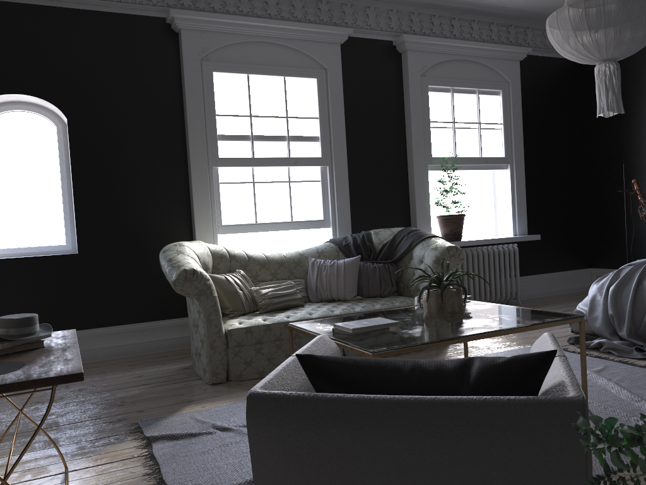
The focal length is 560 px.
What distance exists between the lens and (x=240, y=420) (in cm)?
350

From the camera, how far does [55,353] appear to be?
7.72ft

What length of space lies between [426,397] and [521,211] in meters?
7.09

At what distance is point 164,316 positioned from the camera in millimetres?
5847

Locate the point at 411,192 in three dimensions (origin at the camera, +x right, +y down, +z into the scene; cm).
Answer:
(111, -77, 708)

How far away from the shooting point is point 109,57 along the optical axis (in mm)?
5590

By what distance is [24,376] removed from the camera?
1.97 m

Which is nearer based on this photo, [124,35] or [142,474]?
[142,474]

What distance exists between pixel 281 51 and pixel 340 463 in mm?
5777

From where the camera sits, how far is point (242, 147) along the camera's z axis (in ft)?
20.0

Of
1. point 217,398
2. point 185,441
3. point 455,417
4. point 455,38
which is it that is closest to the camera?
point 455,417

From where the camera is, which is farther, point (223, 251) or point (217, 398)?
point (223, 251)

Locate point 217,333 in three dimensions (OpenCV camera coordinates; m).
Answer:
(-0.83, 0.62, 4.40)

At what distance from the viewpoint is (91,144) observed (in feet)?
18.1

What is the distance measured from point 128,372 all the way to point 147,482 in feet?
8.04

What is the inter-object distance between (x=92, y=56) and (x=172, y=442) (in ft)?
13.3

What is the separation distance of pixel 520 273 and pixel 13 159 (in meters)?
6.44

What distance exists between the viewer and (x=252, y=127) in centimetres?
614

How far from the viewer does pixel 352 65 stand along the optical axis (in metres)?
6.75

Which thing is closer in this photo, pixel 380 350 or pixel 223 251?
pixel 380 350

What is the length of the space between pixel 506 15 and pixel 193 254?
5.54 meters

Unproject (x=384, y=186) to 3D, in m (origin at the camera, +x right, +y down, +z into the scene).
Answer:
(0.77, -0.83, 6.96)

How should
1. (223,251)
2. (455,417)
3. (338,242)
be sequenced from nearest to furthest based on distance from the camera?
(455,417) < (223,251) < (338,242)
